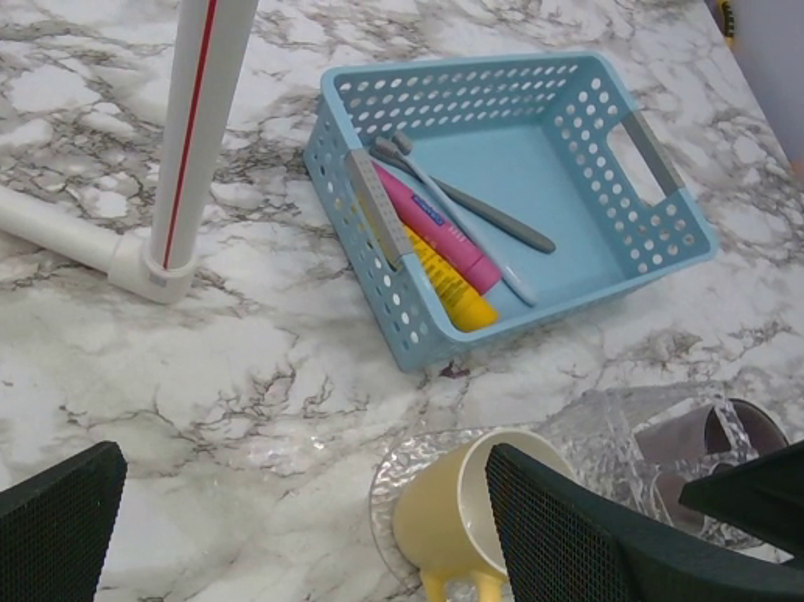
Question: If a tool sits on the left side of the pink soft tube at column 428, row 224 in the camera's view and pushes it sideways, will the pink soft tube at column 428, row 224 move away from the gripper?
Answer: Yes

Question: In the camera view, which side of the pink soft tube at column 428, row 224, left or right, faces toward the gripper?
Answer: Left

